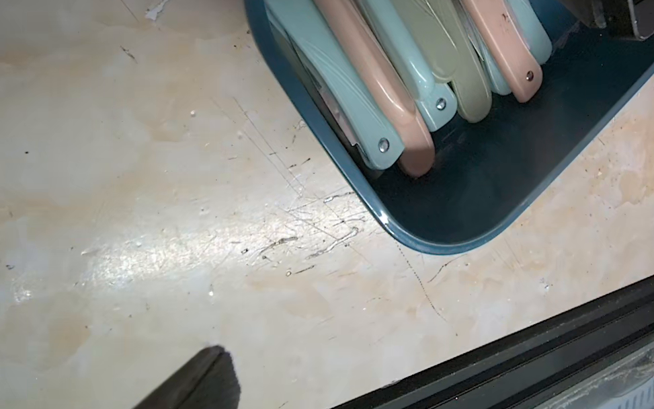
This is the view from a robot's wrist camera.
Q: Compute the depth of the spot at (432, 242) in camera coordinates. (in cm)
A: 18.6 cm
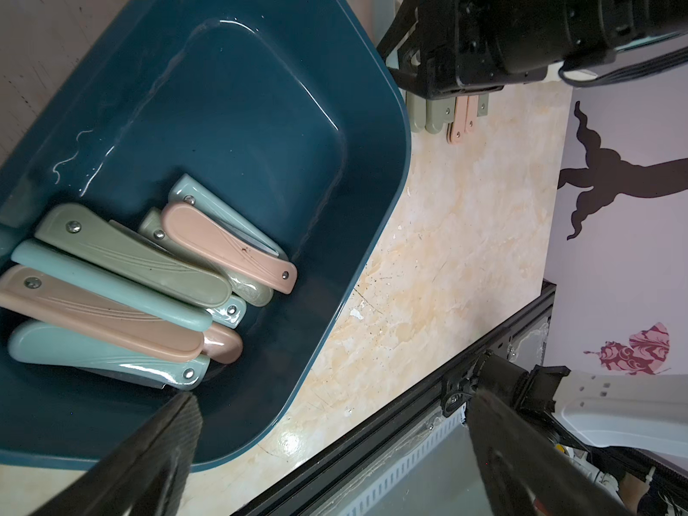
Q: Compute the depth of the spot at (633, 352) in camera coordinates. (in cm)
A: 61.9 cm
